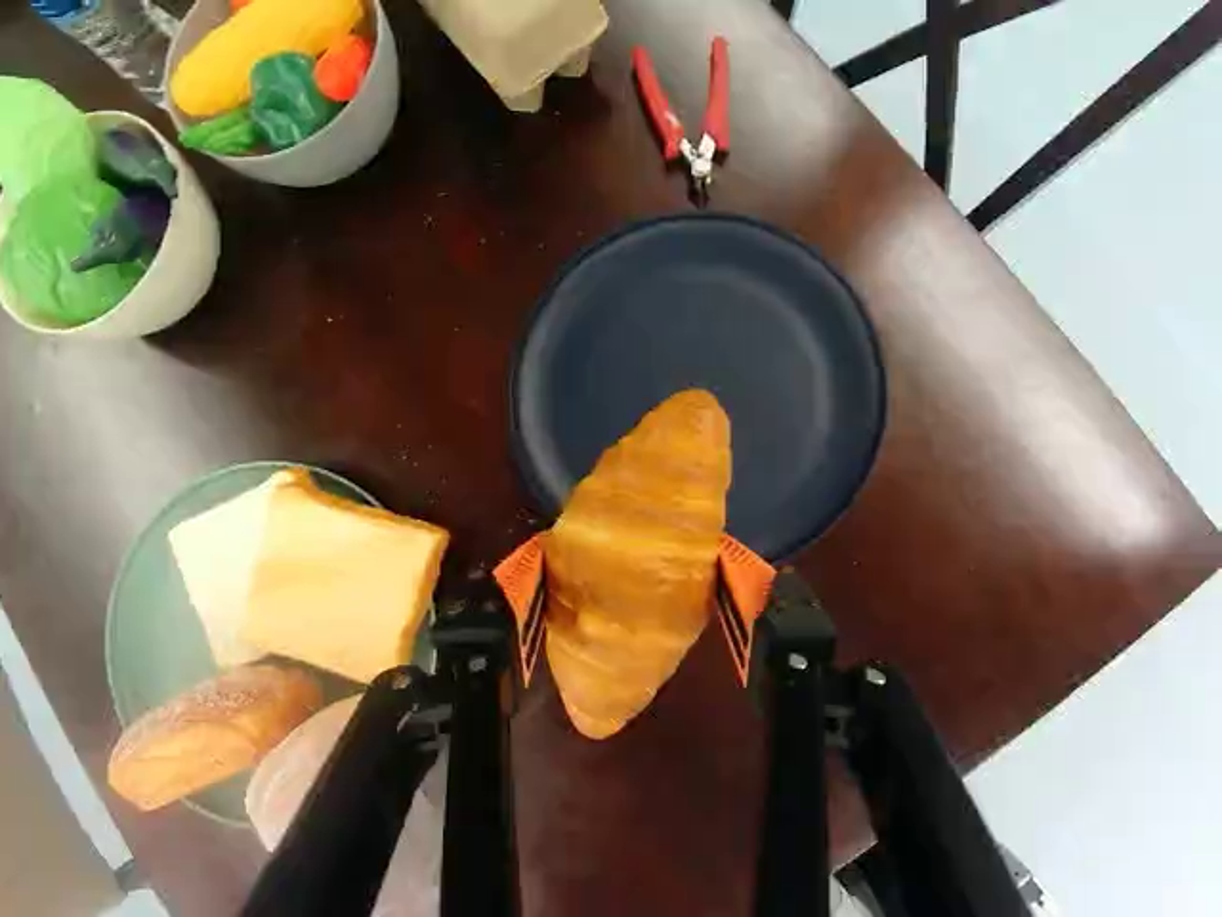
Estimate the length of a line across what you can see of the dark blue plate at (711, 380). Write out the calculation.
True size: about 25.5 cm
Edges: (523, 339), (885, 418)
Size in pixels = sqrt((885 - 523)^2 + (418 - 339)^2) = 371 px
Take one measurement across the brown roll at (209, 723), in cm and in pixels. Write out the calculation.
True size: about 6.2 cm
Edges: (190, 690), (238, 775)
Size in pixels = sqrt((238 - 190)^2 + (775 - 690)^2) = 98 px
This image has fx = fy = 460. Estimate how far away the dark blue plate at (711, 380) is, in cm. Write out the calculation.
Distance from the camera = focal length * true size / size in pixels = 460 * 25.5 / 371 = 31.6 cm
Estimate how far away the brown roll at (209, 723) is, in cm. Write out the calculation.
Distance from the camera = focal length * true size / size in pixels = 460 * 6.2 / 98 = 29.1 cm
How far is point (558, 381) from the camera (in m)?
0.326
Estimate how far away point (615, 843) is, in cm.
31.1
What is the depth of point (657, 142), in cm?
34.2
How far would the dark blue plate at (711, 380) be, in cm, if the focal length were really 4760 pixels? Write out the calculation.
Distance from the camera = focal length * true size / size in pixels = 4760 * 25.5 / 371 = 327.2 cm
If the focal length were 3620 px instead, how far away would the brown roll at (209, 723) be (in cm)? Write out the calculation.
Distance from the camera = focal length * true size / size in pixels = 3620 * 6.2 / 98 = 229.0 cm
